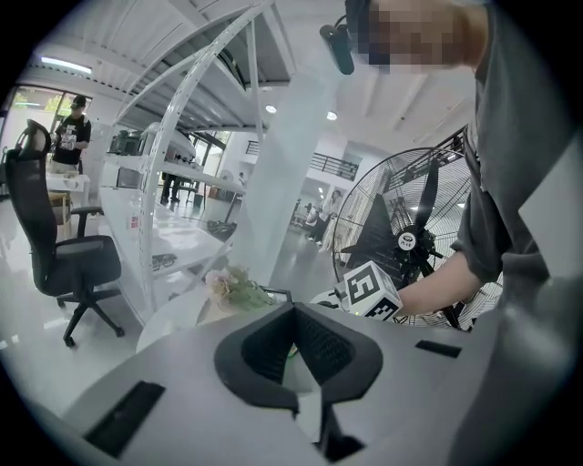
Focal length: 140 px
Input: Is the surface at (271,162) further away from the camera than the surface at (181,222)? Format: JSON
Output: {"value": false}
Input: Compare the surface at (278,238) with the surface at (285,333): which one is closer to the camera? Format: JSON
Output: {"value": "surface at (285,333)"}
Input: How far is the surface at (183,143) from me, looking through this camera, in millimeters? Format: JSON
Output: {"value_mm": 599}
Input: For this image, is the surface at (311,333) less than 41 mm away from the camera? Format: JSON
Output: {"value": false}
